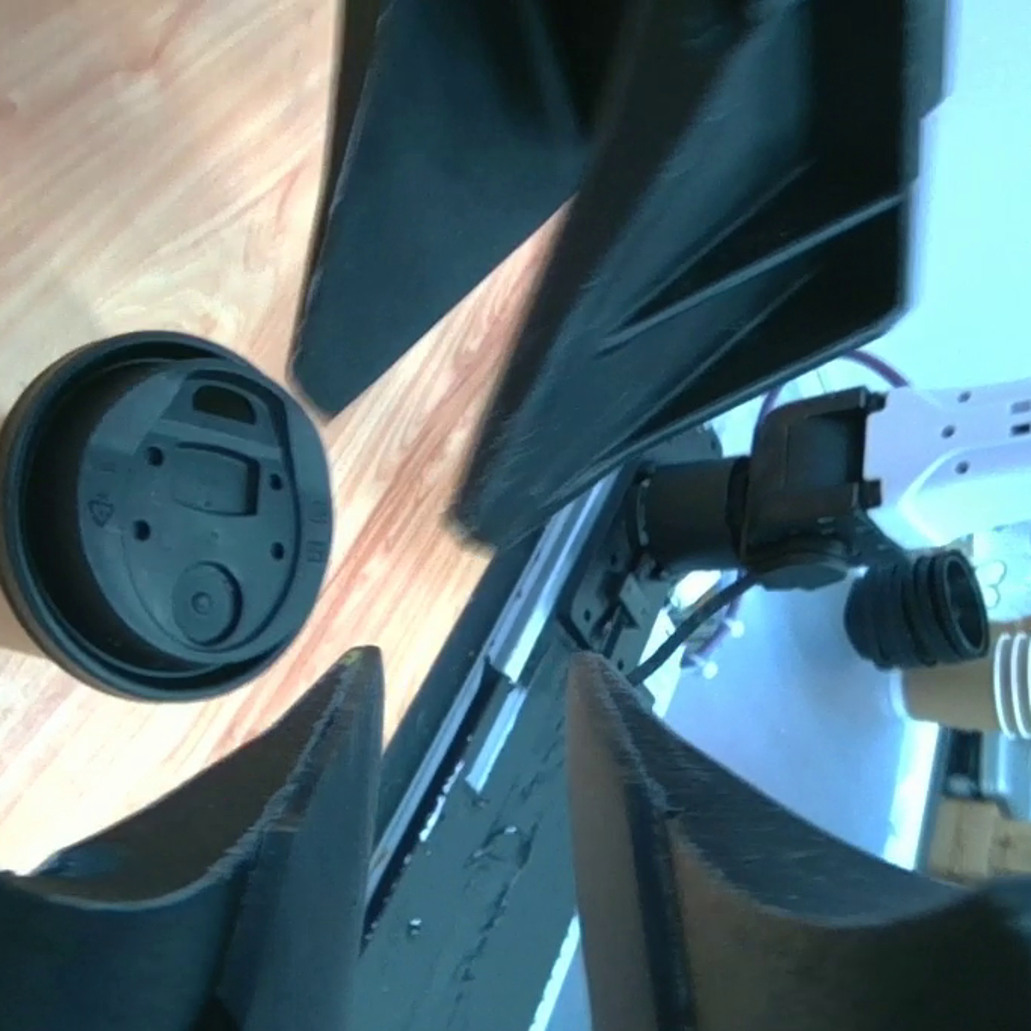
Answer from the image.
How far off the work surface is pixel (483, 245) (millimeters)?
180 mm
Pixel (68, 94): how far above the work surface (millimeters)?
0 mm
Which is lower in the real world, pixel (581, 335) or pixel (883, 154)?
pixel (581, 335)
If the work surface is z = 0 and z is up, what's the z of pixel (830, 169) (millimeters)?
245 mm
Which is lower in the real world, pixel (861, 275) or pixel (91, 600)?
pixel (91, 600)
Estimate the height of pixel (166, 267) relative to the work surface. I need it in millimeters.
0 mm
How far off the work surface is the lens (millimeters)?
294 mm
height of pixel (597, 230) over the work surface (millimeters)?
225 mm
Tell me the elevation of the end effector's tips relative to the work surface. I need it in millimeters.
196 mm
